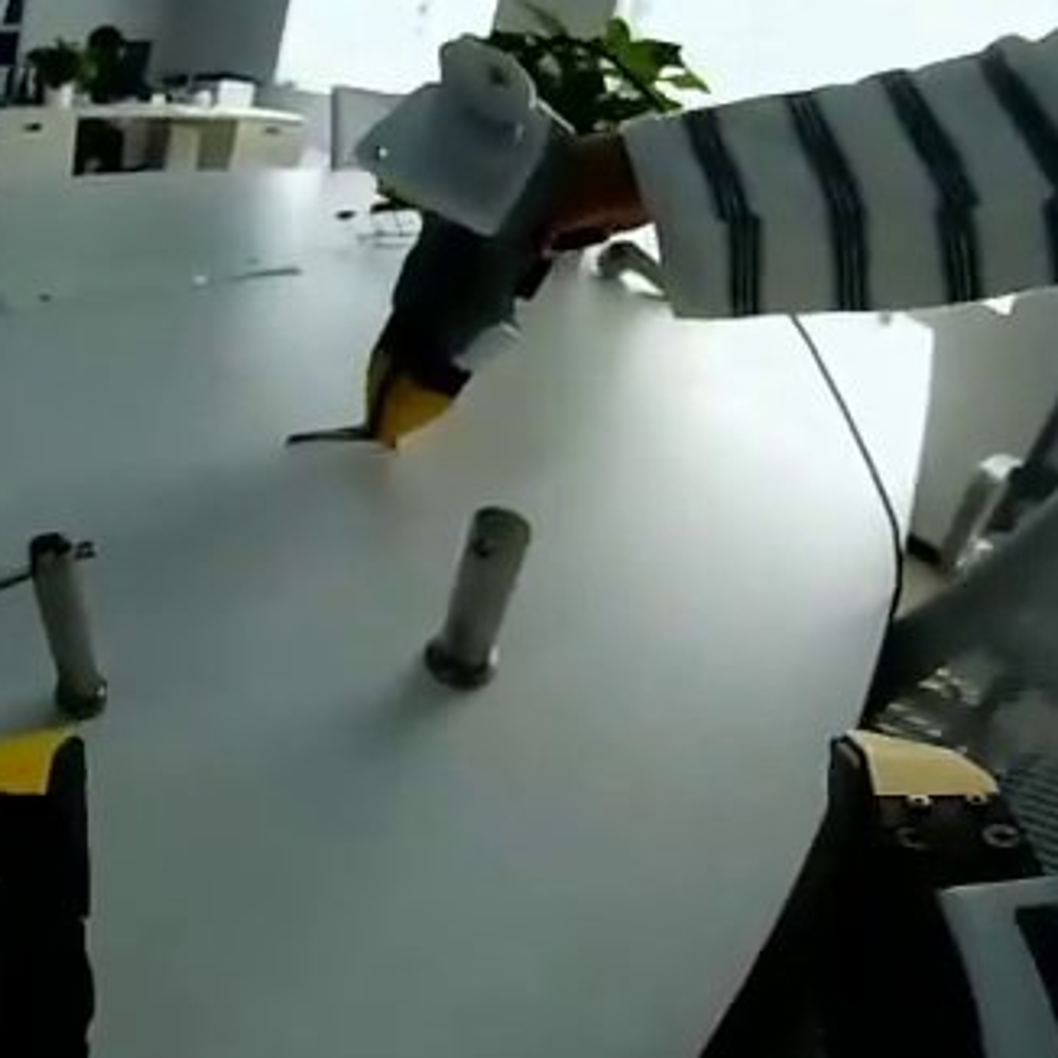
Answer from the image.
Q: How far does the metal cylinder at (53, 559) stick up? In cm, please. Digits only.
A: 6.5
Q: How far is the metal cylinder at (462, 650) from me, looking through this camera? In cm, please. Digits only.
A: 23.3
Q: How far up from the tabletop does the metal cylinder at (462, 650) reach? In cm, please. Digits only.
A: 6.7
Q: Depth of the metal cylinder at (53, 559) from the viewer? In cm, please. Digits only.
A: 15.9
